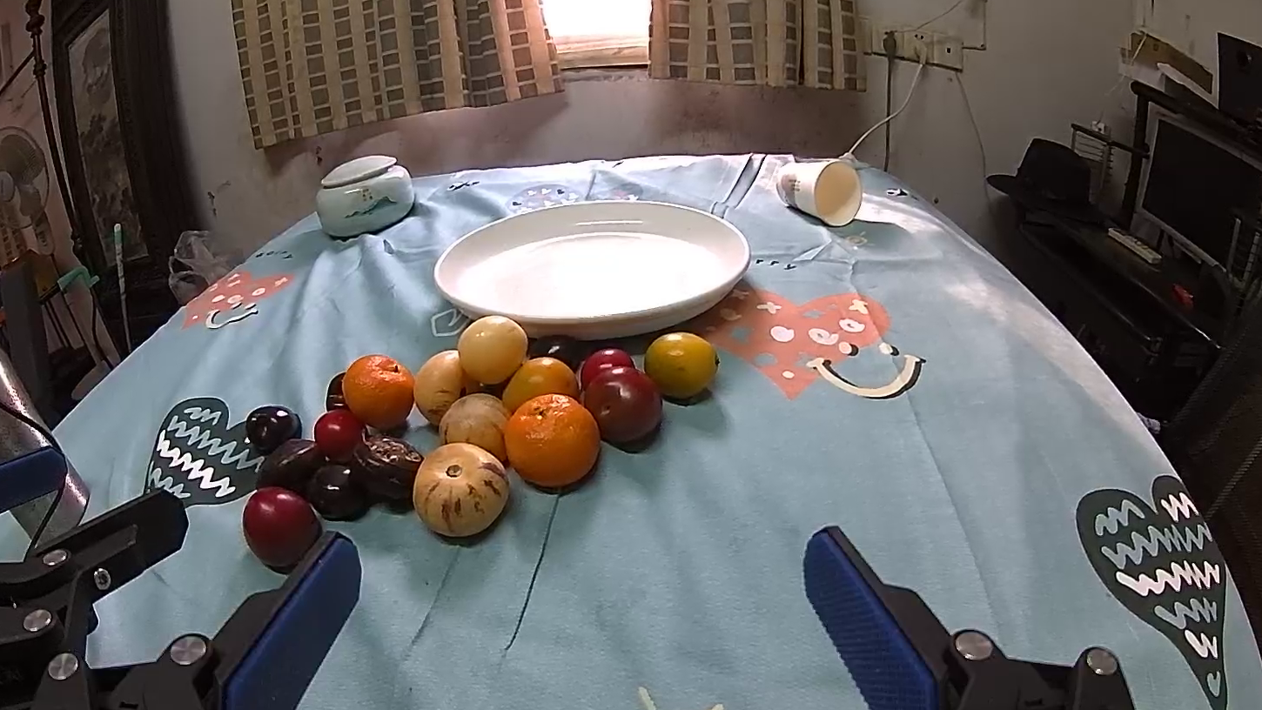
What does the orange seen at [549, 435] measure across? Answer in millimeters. Maybe 45 mm.
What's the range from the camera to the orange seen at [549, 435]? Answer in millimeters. 250 mm, roughly.
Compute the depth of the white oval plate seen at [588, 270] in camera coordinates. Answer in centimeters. Depth: 45.6 cm.
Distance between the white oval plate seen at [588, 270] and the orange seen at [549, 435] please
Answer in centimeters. Close to 23.9 cm.
